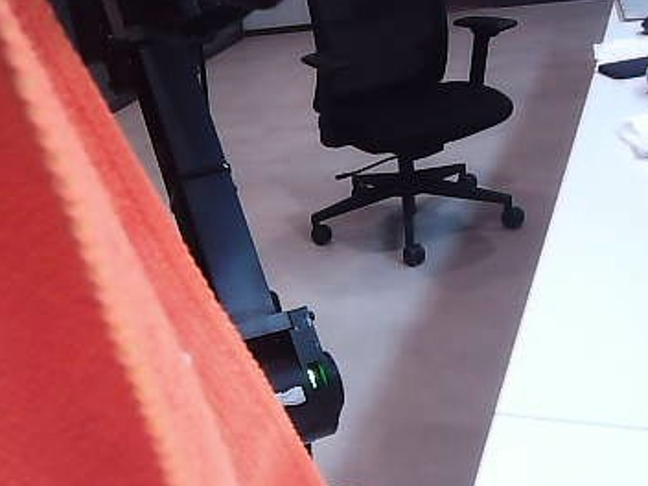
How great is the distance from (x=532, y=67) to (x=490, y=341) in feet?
9.089

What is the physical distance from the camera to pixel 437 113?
272.0 cm

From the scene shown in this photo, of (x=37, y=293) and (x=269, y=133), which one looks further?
(x=269, y=133)

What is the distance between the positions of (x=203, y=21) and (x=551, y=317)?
15.21 inches

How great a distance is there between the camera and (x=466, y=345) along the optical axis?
2284 mm

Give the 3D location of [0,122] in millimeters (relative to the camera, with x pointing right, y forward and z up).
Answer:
(-32, 82, 12)

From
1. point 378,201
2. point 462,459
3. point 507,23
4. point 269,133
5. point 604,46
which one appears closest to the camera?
point 604,46

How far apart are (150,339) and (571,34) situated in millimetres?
5502

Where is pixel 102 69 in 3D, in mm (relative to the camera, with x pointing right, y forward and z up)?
(-142, 537, 112)

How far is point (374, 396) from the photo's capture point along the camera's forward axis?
210.3 cm

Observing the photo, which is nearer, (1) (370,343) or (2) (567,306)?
(2) (567,306)

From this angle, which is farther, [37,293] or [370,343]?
[370,343]

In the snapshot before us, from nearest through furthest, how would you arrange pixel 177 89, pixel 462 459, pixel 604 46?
pixel 177 89
pixel 604 46
pixel 462 459

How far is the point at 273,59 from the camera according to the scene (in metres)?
5.447

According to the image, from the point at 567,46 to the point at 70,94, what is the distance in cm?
519.6

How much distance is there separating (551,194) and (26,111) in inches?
123.21

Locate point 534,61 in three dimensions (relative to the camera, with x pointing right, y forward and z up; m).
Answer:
(1.138, 4.820, 0.979)

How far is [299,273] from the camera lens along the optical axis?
9.343ft

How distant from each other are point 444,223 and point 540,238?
13.77 inches

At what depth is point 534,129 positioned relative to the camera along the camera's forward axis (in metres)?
3.764

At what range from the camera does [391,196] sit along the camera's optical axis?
3056 millimetres

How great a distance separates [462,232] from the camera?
9.763 feet

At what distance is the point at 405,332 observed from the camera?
7.825ft
